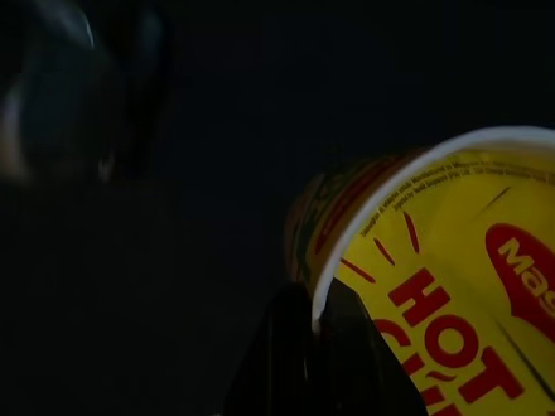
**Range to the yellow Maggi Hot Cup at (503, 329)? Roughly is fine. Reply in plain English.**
Approximately 5 inches.

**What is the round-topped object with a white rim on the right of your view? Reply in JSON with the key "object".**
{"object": "instant noodle cup"}

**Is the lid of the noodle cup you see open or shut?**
The lid of the noodle cup is shut.

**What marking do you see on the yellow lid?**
Red lettering and a red logo

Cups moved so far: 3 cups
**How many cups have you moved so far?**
You have moved 3 cups so far.

